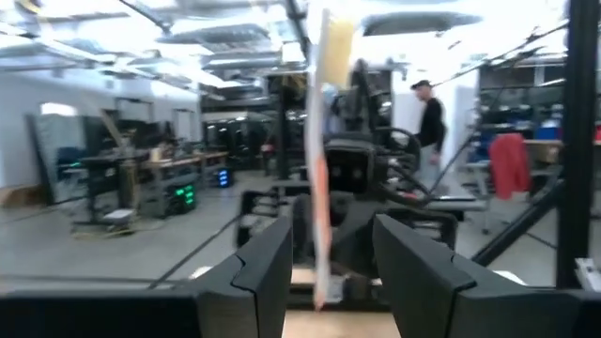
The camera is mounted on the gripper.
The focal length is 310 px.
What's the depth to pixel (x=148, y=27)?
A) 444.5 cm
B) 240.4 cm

A

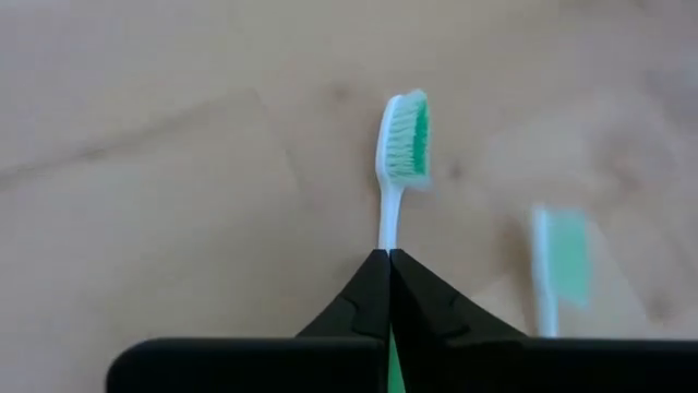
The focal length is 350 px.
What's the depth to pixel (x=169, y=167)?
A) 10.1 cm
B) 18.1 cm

A

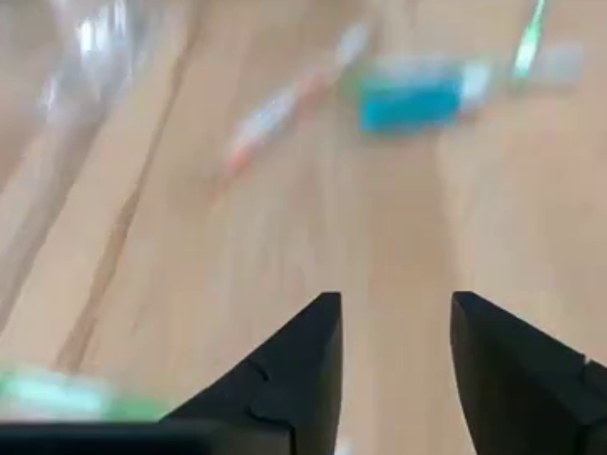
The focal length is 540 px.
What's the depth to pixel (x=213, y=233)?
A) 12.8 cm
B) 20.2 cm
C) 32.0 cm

C

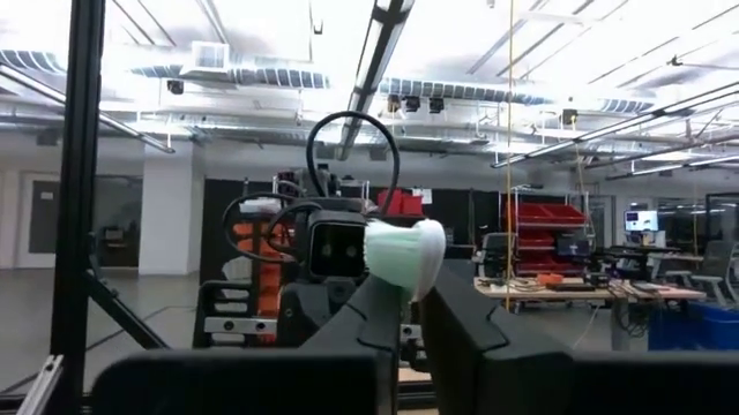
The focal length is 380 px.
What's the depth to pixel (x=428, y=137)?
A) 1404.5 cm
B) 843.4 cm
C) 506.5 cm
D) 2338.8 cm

C

